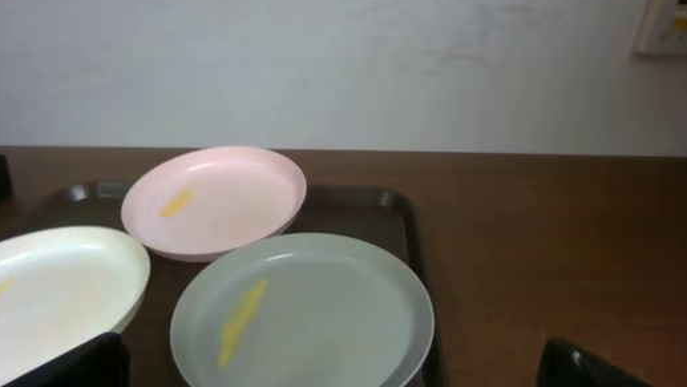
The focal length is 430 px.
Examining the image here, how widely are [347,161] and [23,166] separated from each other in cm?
45.0

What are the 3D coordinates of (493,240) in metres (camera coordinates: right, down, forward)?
(0.149, 0.046, 0.433)

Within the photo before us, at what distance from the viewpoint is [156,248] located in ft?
1.296

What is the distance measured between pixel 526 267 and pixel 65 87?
639 millimetres

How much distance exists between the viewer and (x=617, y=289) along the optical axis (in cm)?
37.0

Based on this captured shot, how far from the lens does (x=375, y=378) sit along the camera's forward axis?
28.5cm

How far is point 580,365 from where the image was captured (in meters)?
0.081

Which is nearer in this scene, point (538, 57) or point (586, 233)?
point (586, 233)

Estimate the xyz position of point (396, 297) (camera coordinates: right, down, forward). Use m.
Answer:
(0.042, 0.083, 0.347)

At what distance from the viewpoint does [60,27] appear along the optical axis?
563mm

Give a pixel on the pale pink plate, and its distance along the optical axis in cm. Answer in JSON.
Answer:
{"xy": [214, 200], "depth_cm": 47.1}

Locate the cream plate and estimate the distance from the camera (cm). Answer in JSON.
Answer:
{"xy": [11, 310], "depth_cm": 33.7}

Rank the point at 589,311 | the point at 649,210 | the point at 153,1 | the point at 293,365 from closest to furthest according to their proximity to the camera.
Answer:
1. the point at 293,365
2. the point at 589,311
3. the point at 649,210
4. the point at 153,1

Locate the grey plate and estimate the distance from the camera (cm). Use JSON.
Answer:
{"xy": [302, 330], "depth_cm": 32.1}

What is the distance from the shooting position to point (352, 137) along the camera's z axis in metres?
0.625

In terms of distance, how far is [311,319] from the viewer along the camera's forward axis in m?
0.330

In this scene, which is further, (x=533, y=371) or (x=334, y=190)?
(x=334, y=190)

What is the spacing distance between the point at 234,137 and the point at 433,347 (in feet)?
1.432

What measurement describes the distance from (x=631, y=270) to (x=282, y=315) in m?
0.314

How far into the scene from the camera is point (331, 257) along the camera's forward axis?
39.2cm
